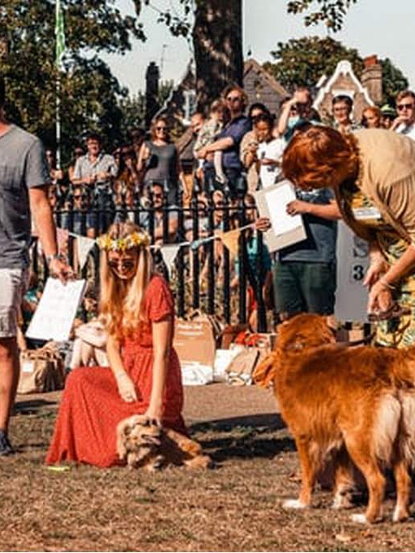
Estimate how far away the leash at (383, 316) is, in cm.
730.1
